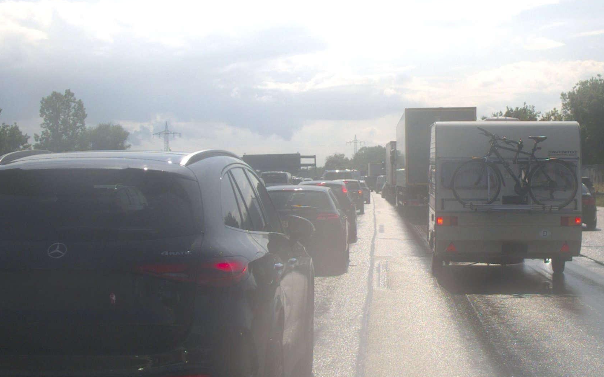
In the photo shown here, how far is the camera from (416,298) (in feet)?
51.2

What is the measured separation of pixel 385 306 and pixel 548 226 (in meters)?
4.18

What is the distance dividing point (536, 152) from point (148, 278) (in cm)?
1303

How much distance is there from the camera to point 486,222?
17828 millimetres

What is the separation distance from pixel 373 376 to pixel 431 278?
8.70m

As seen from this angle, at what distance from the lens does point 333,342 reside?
36.6 ft

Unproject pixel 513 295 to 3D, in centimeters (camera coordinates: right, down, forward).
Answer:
(275, 139, 1605)

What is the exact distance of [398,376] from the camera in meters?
9.47

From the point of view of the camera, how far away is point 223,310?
5477 millimetres

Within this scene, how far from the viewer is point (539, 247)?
17.8m

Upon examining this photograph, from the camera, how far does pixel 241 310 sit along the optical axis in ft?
18.1

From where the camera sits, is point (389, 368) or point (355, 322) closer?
point (389, 368)

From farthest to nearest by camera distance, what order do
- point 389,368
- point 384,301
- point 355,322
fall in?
point 384,301, point 355,322, point 389,368

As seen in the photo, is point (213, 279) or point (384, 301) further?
point (384, 301)

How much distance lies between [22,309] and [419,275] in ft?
46.9

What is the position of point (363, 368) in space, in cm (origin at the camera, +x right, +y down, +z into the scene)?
(49, 140, 970)

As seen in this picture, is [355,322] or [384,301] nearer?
[355,322]

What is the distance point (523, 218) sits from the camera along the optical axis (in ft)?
58.4

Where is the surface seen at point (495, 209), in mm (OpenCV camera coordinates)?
(2740, 303, 17516)

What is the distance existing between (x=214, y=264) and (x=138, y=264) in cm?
33

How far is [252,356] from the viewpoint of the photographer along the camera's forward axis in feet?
17.9

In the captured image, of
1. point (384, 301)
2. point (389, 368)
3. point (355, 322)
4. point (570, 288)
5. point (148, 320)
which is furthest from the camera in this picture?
point (570, 288)

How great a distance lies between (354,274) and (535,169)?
3.36 m
